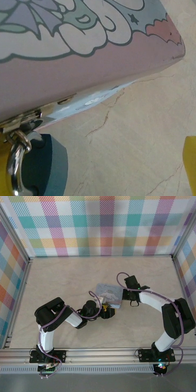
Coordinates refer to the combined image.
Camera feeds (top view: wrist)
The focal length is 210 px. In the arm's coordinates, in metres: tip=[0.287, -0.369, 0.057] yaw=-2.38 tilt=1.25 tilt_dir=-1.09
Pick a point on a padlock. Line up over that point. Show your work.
Padlock: at (40, 163)
Where the gripper would land: (67, 166)
Gap right in the image ≈ -0.029 m
Gap up in the image ≈ -0.010 m
Image right, in the arm's axes = (cos(yaw), sin(yaw)) = (cos(-2.38), sin(-2.38)) = (-0.724, -0.690)
Image up, in the arm's axes = (-sin(yaw), cos(yaw)) = (0.690, -0.724)
Move = gap right · image right + gap up · image up = -0.029 · (-0.724, -0.690) + (-0.010) · (0.690, -0.724) = (0.014, 0.027) m
New position = tip + move = (0.287, -0.369) + (0.014, 0.027) = (0.301, -0.342) m
Length of the move = √(0.014² + 0.027²) = 0.030 m
Lined up already (within 0.02 m)? 0.030 ≥ 0.02, so no
